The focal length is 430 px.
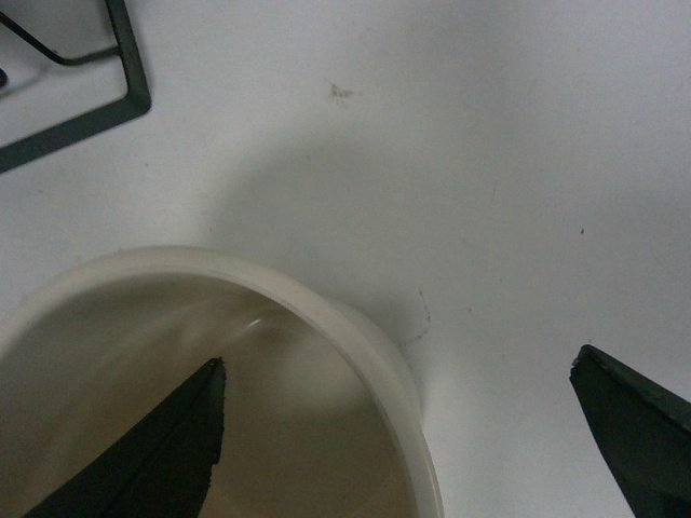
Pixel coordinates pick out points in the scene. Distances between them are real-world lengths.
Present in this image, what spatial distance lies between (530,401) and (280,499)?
0.302 feet

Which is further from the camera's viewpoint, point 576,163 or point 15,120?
point 15,120

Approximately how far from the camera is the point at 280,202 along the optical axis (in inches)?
6.43

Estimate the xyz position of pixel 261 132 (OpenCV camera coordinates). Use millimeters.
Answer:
(-33, -52, 168)

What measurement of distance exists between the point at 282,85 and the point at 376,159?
0.161 ft

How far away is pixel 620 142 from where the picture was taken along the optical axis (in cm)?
14.6

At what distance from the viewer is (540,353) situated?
0.468 feet

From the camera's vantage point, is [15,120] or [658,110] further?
[15,120]

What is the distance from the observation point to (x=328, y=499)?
0.482ft

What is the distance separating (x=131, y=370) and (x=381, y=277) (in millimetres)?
86

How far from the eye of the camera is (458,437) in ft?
0.472

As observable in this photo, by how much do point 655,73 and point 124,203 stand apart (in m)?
0.203

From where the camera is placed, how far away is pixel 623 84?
0.148 m

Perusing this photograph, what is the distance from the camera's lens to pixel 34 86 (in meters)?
0.183

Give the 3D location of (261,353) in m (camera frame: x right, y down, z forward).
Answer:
(-0.031, 0.033, 0.157)

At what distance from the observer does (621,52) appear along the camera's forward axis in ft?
0.492

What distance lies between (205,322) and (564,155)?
13.7 cm

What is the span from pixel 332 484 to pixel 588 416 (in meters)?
0.090

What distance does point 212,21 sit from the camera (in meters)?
0.178

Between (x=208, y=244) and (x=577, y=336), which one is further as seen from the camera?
(x=208, y=244)

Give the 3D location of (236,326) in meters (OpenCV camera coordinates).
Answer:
(-0.040, 0.023, 0.157)
